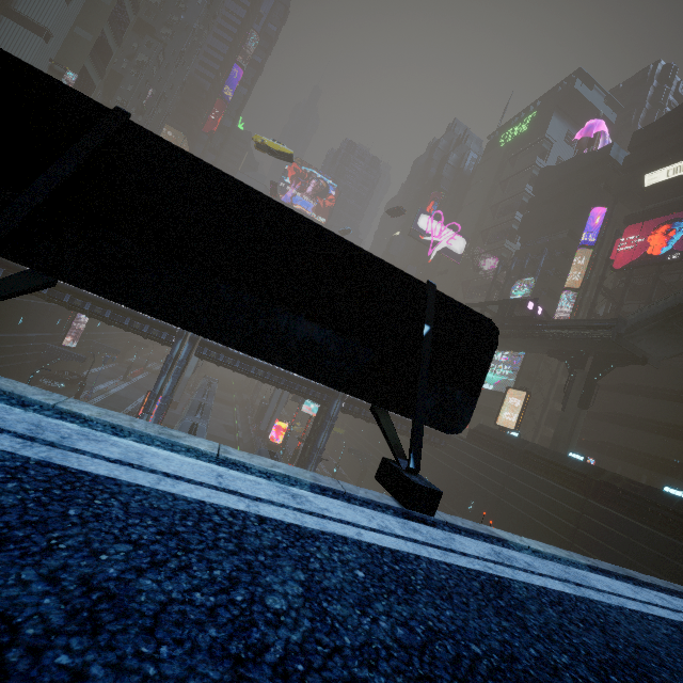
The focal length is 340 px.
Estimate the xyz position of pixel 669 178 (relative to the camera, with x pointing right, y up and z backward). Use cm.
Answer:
(3441, 1707, -3581)

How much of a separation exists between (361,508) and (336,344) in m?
2.35

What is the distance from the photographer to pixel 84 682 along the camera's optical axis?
3.02ft

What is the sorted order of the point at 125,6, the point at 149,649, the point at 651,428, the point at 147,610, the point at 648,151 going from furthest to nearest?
the point at 125,6, the point at 648,151, the point at 651,428, the point at 147,610, the point at 149,649

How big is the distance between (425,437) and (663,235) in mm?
29924

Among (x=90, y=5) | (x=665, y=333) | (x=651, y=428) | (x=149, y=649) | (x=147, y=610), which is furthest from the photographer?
(x=90, y=5)

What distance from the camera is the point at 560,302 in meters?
43.0

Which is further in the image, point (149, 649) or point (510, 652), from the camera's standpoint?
point (510, 652)

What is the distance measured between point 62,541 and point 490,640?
7.08 feet

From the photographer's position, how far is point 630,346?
2480cm

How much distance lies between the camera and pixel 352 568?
6.64ft

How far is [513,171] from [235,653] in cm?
8723

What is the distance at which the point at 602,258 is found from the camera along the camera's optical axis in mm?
44969

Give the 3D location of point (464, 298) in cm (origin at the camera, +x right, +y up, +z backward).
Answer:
(2511, 880, -6956)

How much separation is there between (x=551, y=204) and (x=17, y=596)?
206ft

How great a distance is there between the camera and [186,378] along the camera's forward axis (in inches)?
1895

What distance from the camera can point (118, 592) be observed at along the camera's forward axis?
1.23 meters

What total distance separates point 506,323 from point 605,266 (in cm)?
1381

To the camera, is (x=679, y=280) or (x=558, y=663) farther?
(x=679, y=280)

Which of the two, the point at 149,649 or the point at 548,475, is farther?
the point at 548,475

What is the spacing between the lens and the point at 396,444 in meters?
4.45

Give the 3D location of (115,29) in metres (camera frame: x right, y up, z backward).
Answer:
(-33.81, 46.76, -51.16)

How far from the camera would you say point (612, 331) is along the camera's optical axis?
81.9ft
